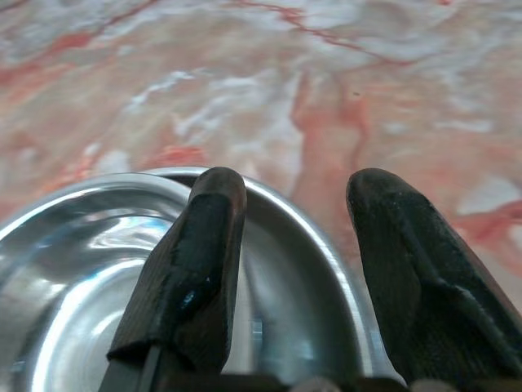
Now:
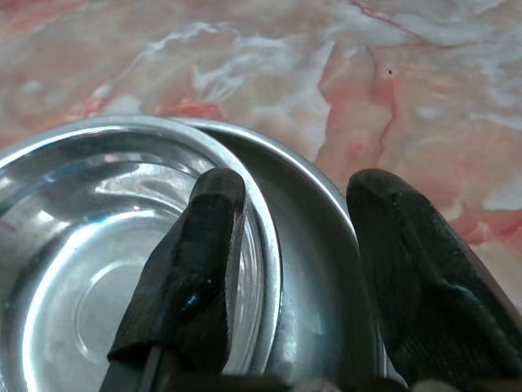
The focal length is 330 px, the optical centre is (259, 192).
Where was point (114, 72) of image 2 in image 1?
[102, 129]
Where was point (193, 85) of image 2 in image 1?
[175, 132]
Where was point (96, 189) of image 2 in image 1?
[90, 246]
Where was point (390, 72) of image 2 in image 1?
[356, 94]
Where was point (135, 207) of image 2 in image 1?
[127, 258]
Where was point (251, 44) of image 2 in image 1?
[225, 85]
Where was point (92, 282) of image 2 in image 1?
[96, 335]
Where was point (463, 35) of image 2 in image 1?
[422, 49]
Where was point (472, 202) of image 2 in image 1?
[447, 209]
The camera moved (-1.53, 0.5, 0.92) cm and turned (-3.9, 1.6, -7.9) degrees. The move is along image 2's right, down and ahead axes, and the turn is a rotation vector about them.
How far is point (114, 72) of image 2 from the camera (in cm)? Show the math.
Match in image 1: (102, 129)
Lens distortion: small
Corrected for the turn = (102, 129) rotated by (3.9, -1.6, 7.9) degrees = (100, 82)
Parallax in x = 100 - 114 = -14 px
Pixels from centre = 100 - 259 = -159 px
Depth = (focal length * move right - pixels from centre * move ahead) / parallax = (330 * (-1.53) - (-159) * 0.92) / (-14) = (-504.9 - (-146.28)) / (-14) = -358.62 / (-14) = 25.6 cm
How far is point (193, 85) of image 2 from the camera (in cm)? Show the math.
Match in image 1: (175, 132)
Lens distortion: small
Corrected for the turn = (175, 132) rotated by (3.9, -1.6, 7.9) degrees = (175, 96)
Parallax in x = 175 - 193 = -18 px
Pixels from centre = 175 - 259 = -84 px
Depth = (focal length * move right - pixels from centre * move ahead) / parallax = (330 * (-1.53) - (-84) * 0.92) / (-18) = (-504.9 - (-77.28)) / (-18) = -427.62 / (-18) = 23.8 cm
